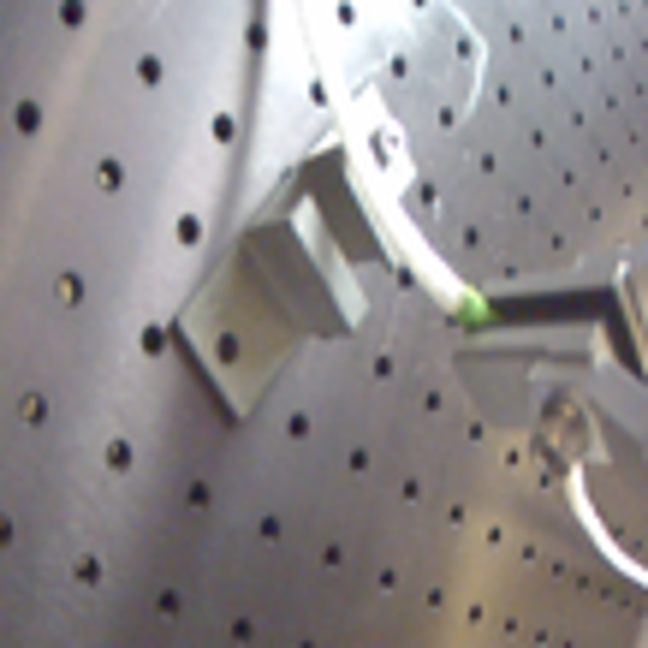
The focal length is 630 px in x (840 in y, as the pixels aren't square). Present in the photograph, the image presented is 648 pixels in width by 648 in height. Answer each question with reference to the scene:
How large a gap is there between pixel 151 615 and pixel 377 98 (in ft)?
0.46

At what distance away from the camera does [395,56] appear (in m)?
0.21

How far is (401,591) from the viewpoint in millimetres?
213

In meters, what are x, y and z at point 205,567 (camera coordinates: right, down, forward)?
(-0.034, 0.052, 0.172)

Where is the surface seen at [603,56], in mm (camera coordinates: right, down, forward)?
(140, -103, 284)

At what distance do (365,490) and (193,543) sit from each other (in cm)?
6.1

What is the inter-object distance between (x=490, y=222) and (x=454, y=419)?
0.06 meters

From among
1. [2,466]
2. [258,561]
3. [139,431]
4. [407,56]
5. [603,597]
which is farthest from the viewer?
[603,597]

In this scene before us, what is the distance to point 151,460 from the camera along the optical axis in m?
0.16

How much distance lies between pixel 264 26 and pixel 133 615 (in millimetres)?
134

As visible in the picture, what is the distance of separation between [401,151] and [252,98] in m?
0.05

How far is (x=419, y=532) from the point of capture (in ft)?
0.71

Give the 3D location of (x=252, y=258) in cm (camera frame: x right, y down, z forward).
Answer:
(-2.0, -1.4, 17.6)

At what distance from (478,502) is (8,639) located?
17.0 cm

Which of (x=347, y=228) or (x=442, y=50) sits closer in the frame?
(x=347, y=228)

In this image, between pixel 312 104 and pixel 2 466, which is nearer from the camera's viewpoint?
pixel 2 466

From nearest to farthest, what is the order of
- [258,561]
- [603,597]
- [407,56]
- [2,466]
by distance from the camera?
[2,466], [258,561], [407,56], [603,597]

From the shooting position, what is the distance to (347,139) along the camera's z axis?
0.515 ft

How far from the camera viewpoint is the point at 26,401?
0.521 feet

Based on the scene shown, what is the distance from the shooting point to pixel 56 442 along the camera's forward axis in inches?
5.87

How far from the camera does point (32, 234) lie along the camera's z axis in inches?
5.73

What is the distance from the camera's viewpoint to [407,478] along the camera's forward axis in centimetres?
21.4
